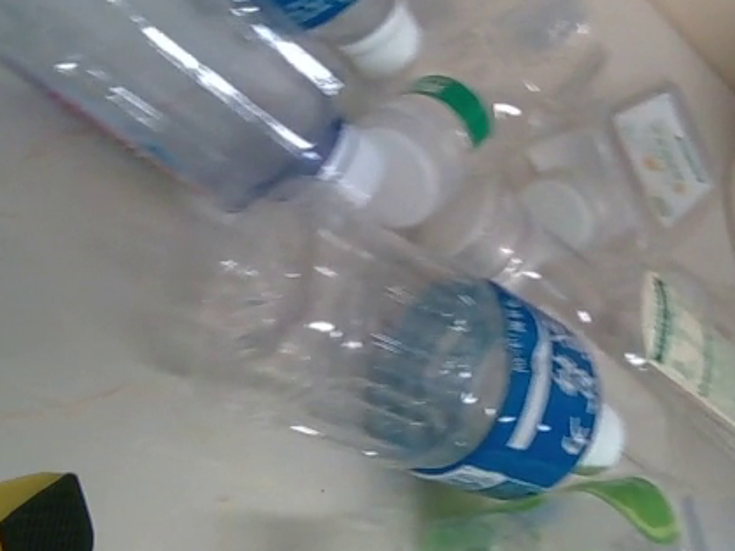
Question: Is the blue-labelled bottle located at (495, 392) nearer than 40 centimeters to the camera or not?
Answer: yes

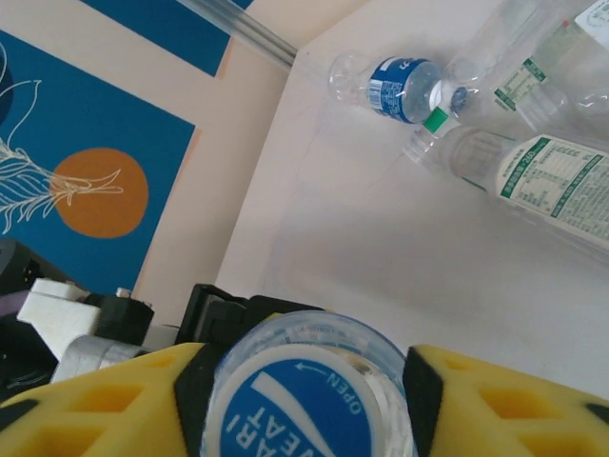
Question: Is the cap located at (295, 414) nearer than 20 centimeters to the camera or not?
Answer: yes

